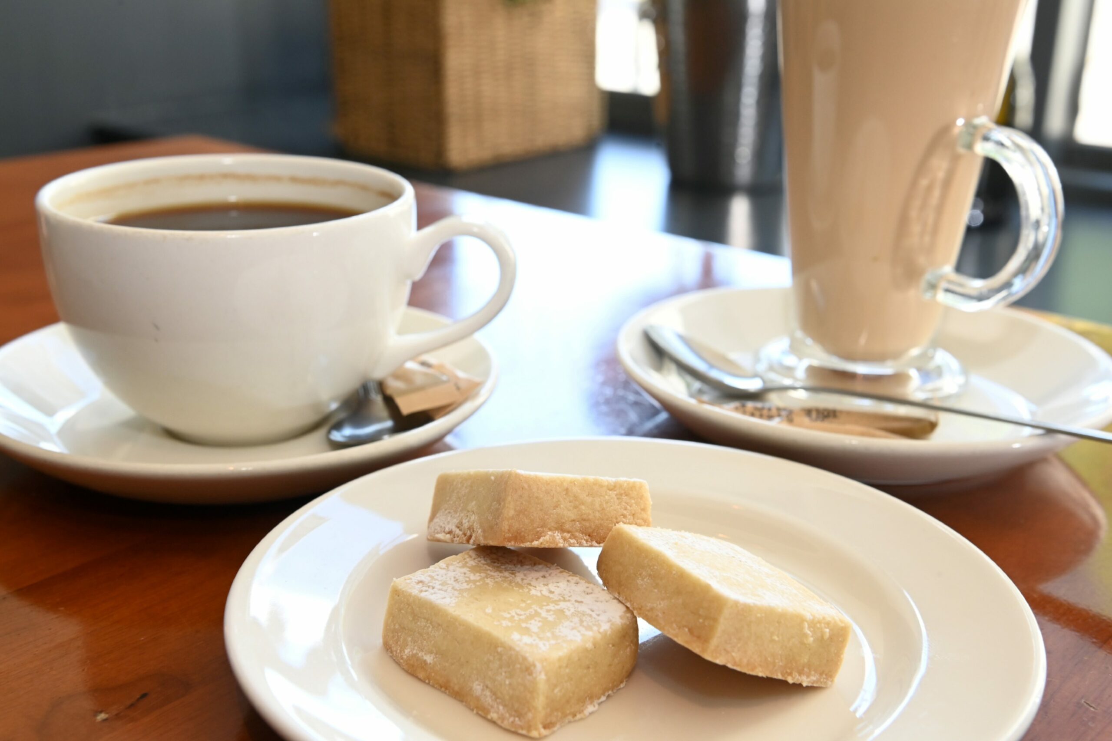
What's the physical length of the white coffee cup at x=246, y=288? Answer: 12.2 cm
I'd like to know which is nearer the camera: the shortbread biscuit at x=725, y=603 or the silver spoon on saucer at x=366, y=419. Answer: The shortbread biscuit
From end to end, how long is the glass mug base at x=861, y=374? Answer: 6.4 cm
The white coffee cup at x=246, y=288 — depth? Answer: 40.7 cm
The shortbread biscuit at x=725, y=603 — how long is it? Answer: 5.6 cm
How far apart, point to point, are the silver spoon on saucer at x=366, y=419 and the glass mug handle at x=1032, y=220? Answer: 20.2 cm
